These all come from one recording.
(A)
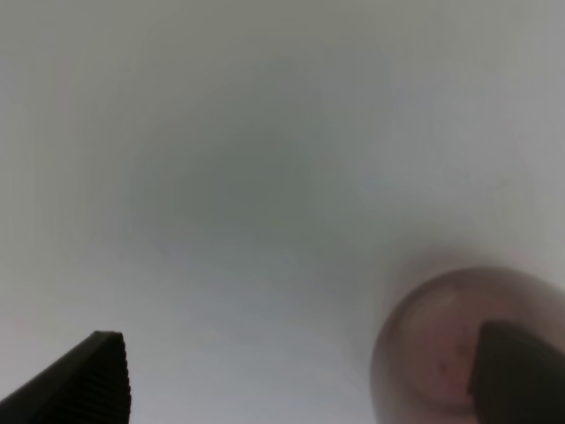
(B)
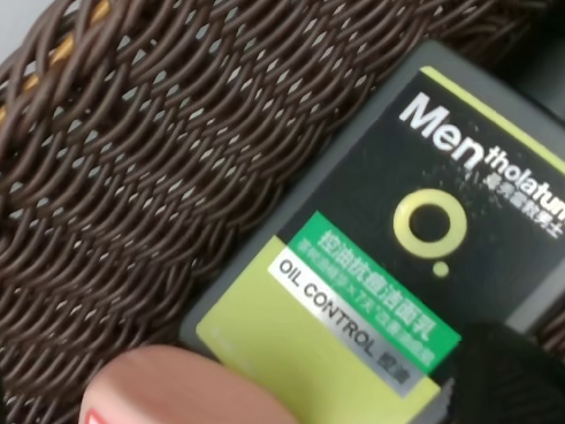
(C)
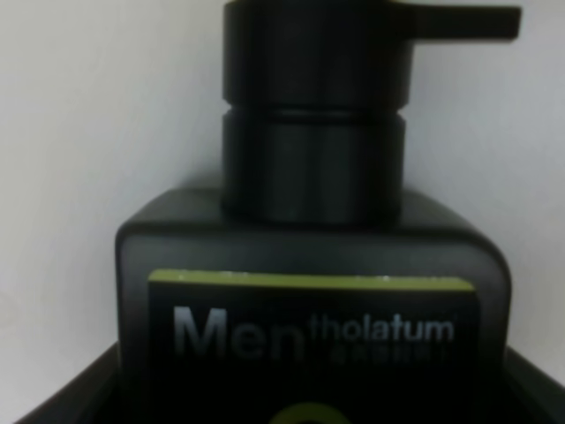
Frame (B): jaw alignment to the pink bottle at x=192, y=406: 0.7 cm to the left, then 2.8 cm down.
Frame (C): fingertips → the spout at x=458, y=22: 7.6 cm.
